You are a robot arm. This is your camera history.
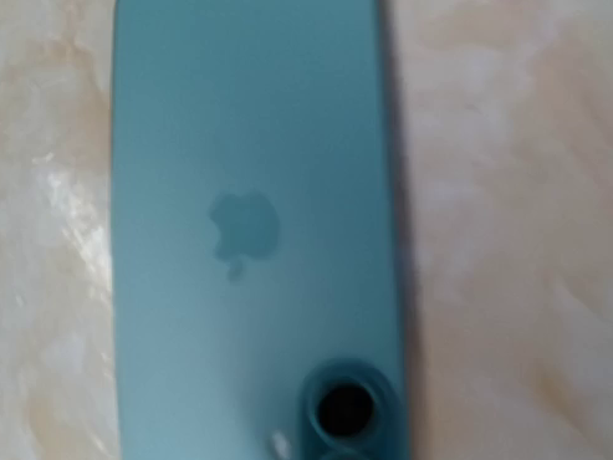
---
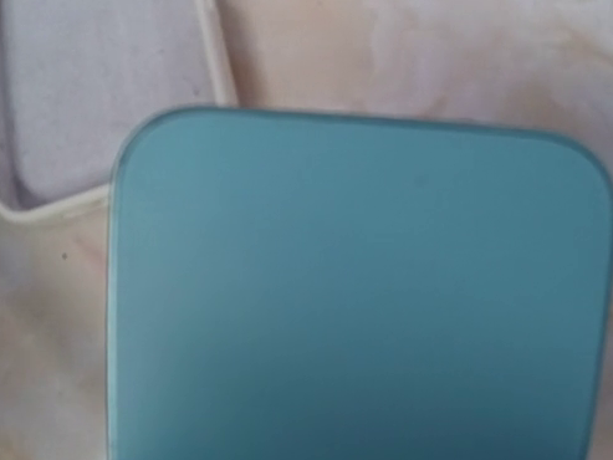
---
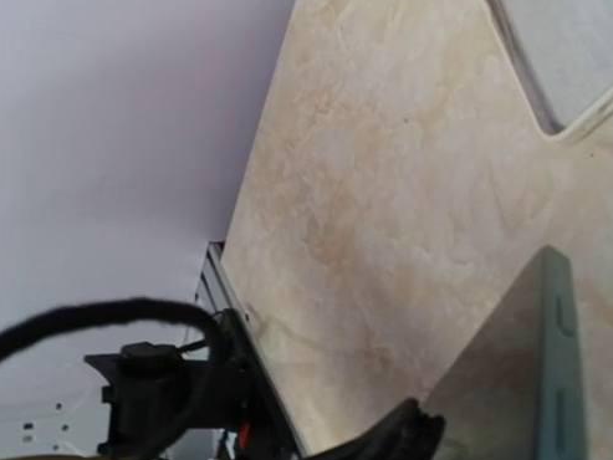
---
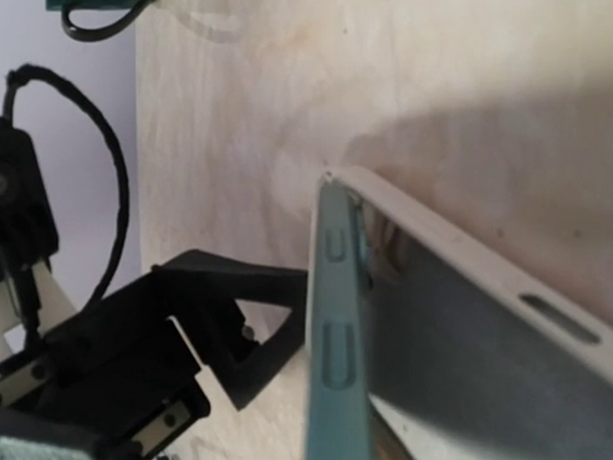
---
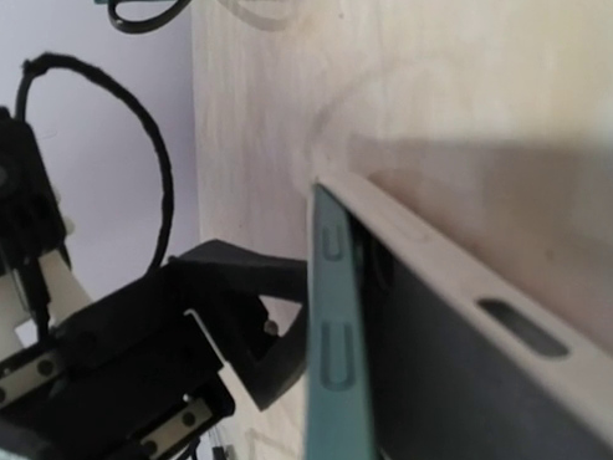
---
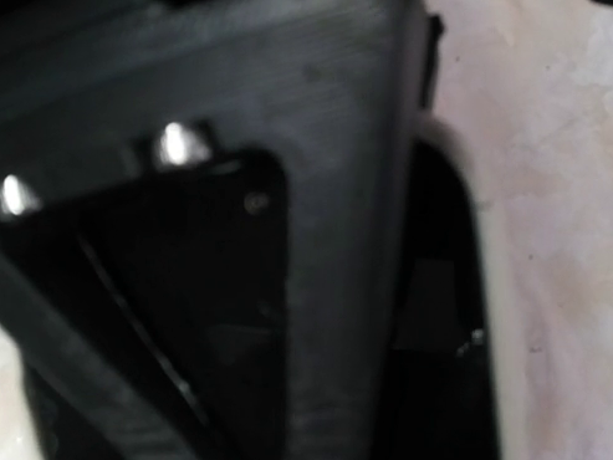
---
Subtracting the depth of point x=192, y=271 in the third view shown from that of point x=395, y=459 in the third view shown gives -24 inches.
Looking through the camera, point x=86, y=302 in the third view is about 29 inches away.
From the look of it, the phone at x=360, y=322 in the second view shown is 3 inches from the camera.
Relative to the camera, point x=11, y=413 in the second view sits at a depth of 7 inches.
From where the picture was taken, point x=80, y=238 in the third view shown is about 27 inches away.
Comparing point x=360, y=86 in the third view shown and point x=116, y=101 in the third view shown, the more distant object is point x=116, y=101 in the third view shown.
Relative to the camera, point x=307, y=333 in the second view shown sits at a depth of 3 inches.
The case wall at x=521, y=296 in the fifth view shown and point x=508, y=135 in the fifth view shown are 1 inch apart.
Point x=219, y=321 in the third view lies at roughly 27 inches from the camera.
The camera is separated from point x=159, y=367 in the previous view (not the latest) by 9 inches.
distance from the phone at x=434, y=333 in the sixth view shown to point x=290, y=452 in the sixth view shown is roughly 1 inch
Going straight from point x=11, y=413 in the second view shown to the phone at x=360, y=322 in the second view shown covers 5 inches.
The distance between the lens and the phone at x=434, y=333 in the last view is 3 inches.
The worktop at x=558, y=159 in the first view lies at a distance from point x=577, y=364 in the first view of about 2 inches.
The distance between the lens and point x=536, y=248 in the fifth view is 4 inches.
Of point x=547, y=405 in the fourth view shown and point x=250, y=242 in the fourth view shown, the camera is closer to point x=547, y=405 in the fourth view shown.
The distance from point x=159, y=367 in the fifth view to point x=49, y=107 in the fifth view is 18 inches.
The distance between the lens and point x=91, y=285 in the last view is 3 inches.
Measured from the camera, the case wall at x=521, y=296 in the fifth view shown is 4 inches away.
